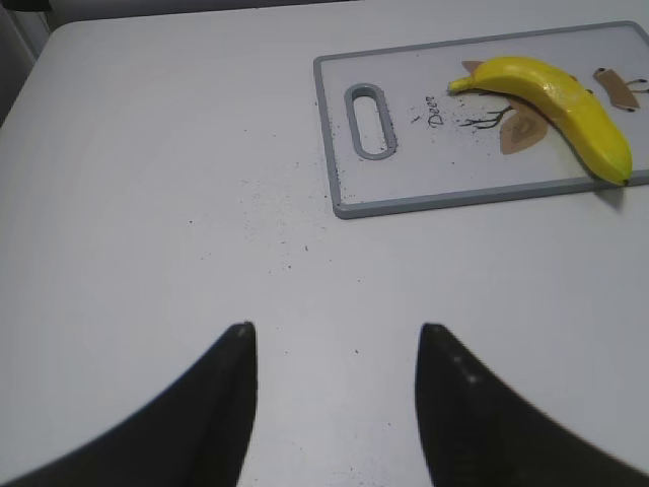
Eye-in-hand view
Seen from the camera, point (593, 201) lies at a depth of 42 cm.
Relative to the camera, point (349, 388) sits at a depth of 34 cm.
Point (357, 191) appears at a camera distance of 44 cm.
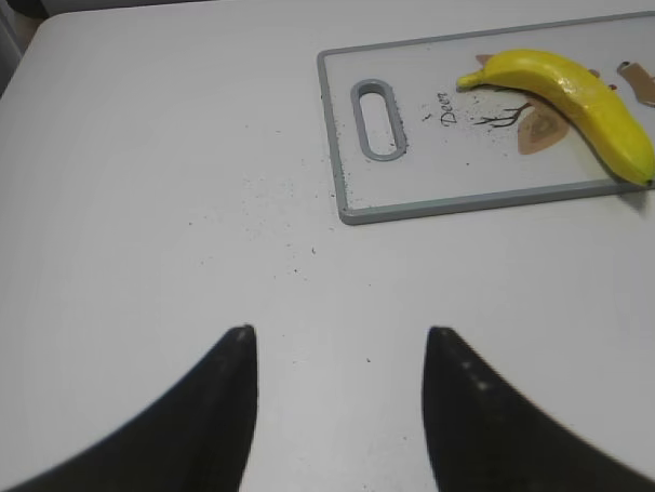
Seen from the camera, point (161, 209) lies at a depth of 44 cm.
Relative to the camera, point (145, 76) sits at a depth of 55 cm.
Point (246, 286) appears at a camera distance of 39 cm.
